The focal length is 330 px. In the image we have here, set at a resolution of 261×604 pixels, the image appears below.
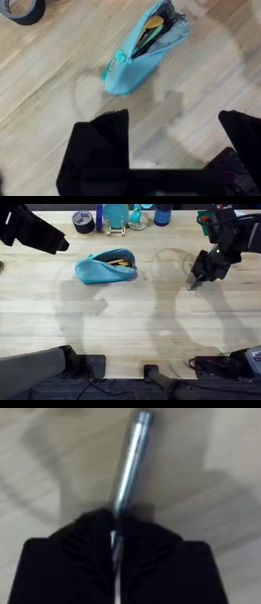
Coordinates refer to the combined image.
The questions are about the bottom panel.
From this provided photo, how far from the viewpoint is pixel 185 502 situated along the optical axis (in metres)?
0.206

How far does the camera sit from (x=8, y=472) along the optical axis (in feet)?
0.639

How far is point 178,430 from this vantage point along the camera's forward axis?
0.617 feet

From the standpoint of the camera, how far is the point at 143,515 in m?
0.208

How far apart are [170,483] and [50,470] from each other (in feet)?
0.241

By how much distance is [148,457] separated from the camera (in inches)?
7.62

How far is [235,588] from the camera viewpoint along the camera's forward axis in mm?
233

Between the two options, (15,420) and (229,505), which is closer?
(15,420)

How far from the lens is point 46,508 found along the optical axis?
205mm

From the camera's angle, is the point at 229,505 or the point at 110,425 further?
the point at 229,505

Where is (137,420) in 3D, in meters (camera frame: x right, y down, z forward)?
(0.004, -0.047, 0.179)

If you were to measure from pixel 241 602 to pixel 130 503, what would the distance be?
0.112 m

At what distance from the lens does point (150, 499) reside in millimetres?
204

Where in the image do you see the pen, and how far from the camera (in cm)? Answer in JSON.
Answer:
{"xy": [130, 458], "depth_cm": 19.3}

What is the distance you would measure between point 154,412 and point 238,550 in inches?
4.22

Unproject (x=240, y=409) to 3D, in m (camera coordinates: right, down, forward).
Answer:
(0.061, -0.054, 0.184)

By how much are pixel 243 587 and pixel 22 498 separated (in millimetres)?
161
